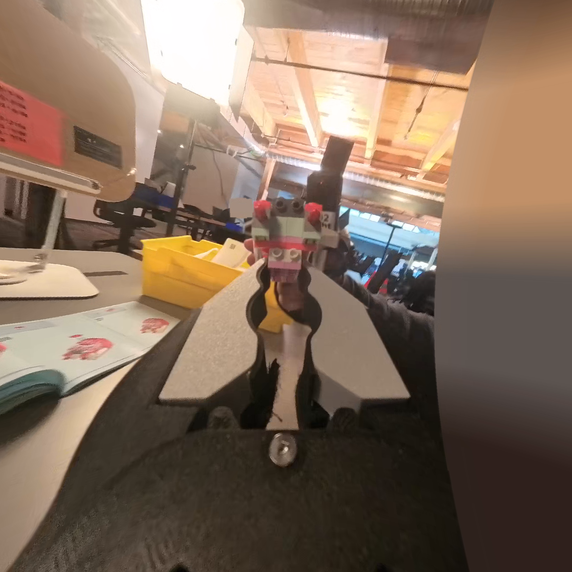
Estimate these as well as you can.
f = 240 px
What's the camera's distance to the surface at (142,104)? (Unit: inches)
179.4 inches
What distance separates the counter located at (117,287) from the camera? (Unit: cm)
44.3 centimeters
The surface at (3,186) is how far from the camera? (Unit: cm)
289.8 centimeters
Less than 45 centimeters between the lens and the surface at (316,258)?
yes
